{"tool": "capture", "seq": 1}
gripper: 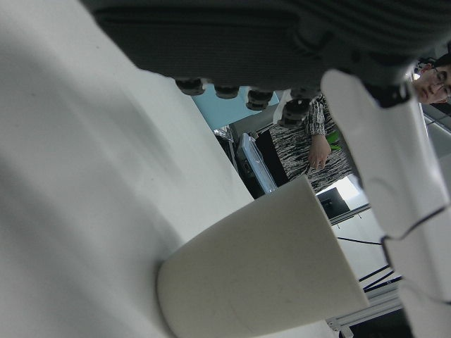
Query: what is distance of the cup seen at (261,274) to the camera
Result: about 15.4cm
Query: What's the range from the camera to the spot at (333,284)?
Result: about 14.1cm
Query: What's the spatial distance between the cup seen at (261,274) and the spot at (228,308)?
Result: about 2.6cm
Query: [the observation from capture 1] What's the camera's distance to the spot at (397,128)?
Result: about 7.7cm
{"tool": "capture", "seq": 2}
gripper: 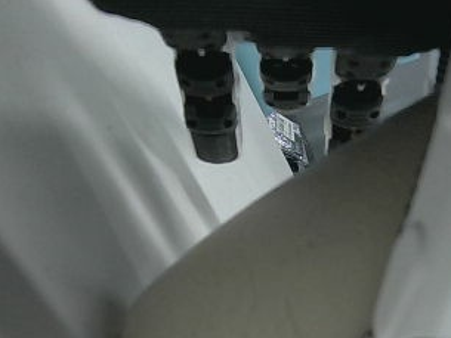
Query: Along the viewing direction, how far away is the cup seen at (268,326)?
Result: about 11.6cm
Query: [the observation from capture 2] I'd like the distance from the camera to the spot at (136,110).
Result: about 24.7cm
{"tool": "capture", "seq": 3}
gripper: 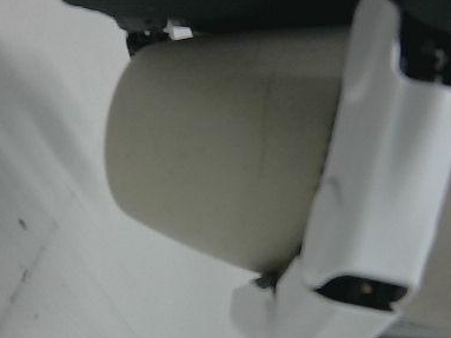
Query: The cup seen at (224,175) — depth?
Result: about 11.3cm
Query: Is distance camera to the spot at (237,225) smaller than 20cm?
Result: yes
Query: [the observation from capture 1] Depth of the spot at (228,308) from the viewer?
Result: about 16.2cm
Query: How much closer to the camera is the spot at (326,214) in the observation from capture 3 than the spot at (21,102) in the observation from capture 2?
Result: 8.8cm
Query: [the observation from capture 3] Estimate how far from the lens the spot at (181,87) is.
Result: about 11.8cm
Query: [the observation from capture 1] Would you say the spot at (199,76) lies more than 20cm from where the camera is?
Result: no
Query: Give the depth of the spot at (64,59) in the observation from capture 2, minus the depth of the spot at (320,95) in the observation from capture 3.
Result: 10.5cm
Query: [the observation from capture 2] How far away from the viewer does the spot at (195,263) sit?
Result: about 13.3cm
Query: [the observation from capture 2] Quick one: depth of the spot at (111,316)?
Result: about 16.7cm
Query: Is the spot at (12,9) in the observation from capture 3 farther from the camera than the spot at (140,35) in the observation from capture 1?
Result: yes
